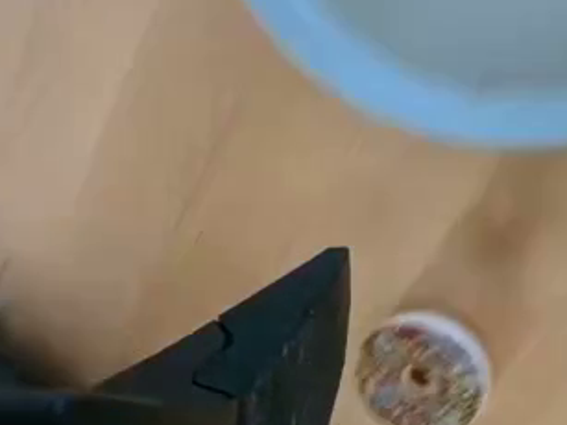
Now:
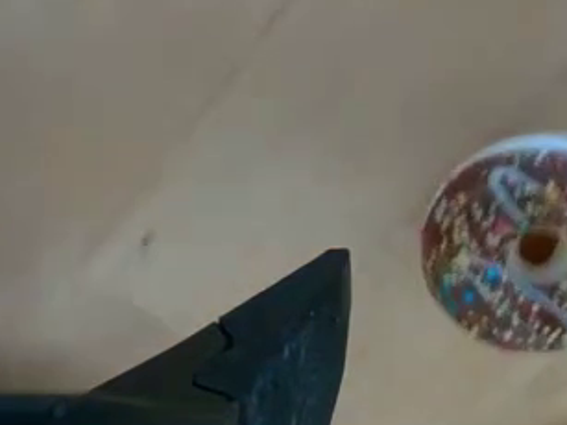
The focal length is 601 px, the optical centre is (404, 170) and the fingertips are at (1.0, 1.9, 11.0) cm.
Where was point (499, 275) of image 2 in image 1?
[395, 391]
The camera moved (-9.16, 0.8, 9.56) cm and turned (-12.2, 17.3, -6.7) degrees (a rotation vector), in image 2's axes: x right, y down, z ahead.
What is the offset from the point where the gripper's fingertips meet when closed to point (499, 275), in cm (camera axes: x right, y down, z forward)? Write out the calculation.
In image 1: (395, 391)
Lens distortion: small
With the camera's turn undone = (395, 391) rotated by (12.2, -17.3, 6.7) degrees = (193, 249)
Disparity in x = 193 - 499 = -306 px
Pixels from centre = 193 - 404 = -211 px
Depth = (focal length * move right - pixels from centre * move ahead) / disparity = (601 * (-9.16) - (-211) * 9.56) / (-306) = (-5505.16 - (-2017.16)) / (-306) = -3488 / (-306) = 11.4 cm
Right of the camera = (x - centre x) * depth / focal length = (499 - 404) * 11.4 / 601 = 1.8 cm
Down from the camera = (y - centre y) * depth / focal length = (275 - 170) * 11.4 / 601 = 2.0 cm
From the fingertips = (right, down, depth) - fingertips = (1.8, 2.0, 11.4) - (1.0, 1.9, 11.0) = (0.8, 0.1, 0.4) cm
Between the fingers? yes
